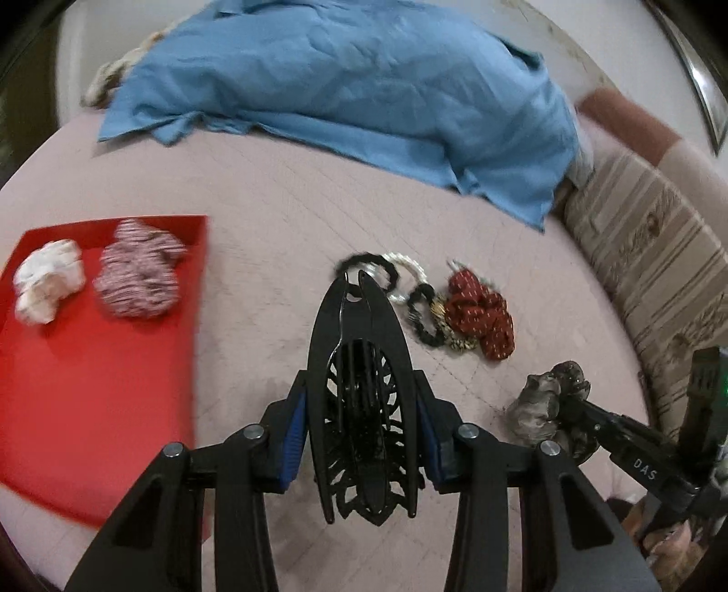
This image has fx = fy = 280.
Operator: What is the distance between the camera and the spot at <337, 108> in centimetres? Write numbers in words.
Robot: thirty-nine centimetres
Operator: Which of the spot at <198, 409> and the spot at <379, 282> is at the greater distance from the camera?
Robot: the spot at <379, 282>
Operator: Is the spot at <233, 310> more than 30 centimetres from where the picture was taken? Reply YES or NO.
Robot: NO
